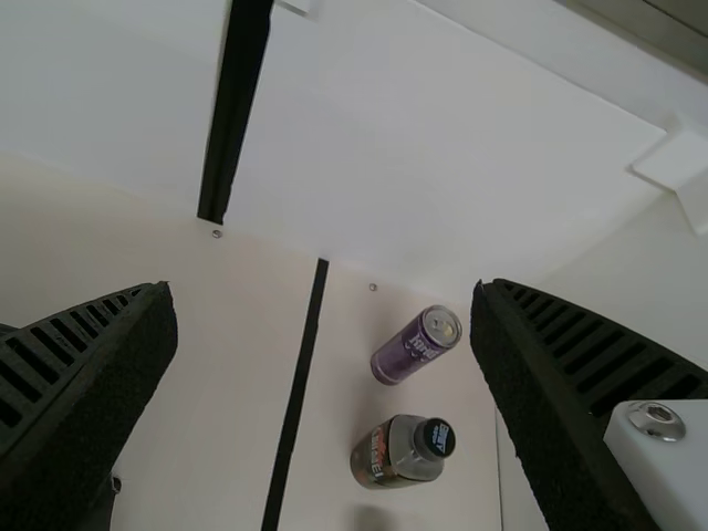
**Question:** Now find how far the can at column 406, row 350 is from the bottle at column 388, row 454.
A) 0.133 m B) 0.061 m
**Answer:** A)

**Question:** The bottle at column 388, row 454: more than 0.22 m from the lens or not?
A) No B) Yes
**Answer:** B)

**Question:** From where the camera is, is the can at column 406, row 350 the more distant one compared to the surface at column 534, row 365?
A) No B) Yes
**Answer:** B)

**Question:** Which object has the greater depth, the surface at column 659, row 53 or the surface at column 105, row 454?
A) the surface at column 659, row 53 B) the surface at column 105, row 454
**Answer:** A)

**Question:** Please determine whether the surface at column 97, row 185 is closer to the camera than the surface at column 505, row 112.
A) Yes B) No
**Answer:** B)

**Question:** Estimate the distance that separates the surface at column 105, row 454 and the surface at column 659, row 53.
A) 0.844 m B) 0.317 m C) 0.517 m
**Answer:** C)

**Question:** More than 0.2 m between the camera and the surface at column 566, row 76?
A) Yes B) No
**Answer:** A)

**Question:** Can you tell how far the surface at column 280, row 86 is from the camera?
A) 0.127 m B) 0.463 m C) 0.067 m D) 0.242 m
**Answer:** B)

